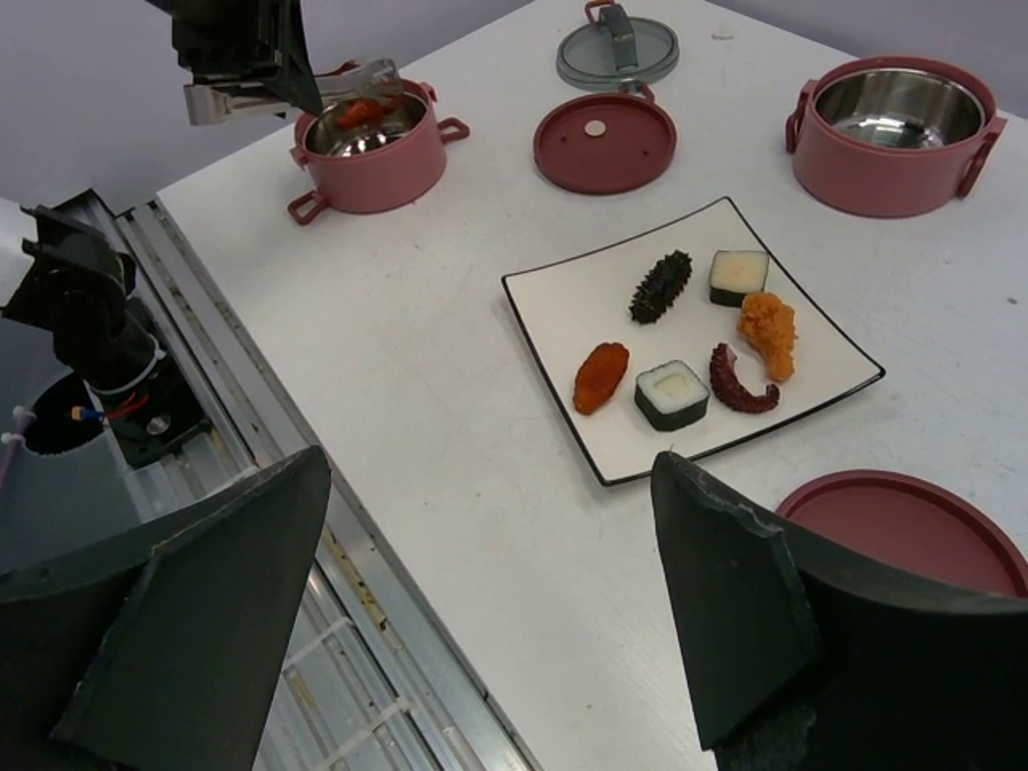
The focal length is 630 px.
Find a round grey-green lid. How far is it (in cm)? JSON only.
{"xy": [619, 48], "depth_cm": 70.9}
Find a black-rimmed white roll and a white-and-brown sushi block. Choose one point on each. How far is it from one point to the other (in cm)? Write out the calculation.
Black-rimmed white roll: pixel (670, 392), depth ≈ 43.4 cm
White-and-brown sushi block: pixel (739, 278), depth ≈ 48.7 cm
Offset in the image plane ≈ 11.1 cm
Depth offset = 48.7 − 43.4 = 5.3 cm
Distance = √(offset in the image plane² + depth offset²) = √(11.1² + 5.3²) = 12.3 cm
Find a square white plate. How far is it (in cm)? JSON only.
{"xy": [554, 314], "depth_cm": 51.4}
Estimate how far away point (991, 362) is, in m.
0.45
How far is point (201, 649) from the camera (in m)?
0.09
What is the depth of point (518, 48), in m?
0.80
